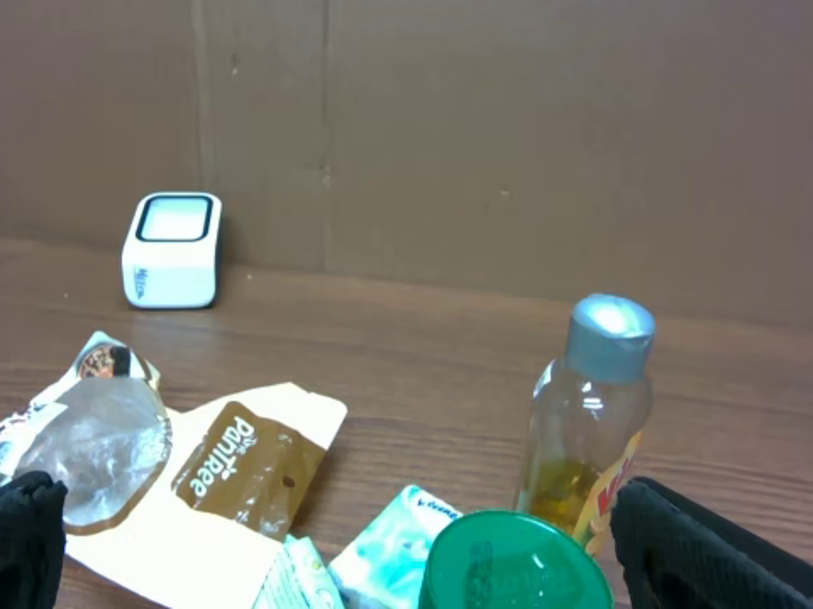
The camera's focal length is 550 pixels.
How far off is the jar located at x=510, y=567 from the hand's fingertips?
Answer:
0.136 metres
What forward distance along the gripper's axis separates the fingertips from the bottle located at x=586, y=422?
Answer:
0.112 metres
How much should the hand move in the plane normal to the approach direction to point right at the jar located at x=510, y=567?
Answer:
right 0.058 metres; down 0.101 metres
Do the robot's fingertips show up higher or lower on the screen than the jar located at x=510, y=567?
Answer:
higher
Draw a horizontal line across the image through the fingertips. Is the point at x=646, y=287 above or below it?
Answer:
above
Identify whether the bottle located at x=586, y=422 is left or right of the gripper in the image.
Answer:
right
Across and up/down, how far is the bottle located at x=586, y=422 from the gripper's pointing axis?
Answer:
right 0.095 metres; down 0.066 metres
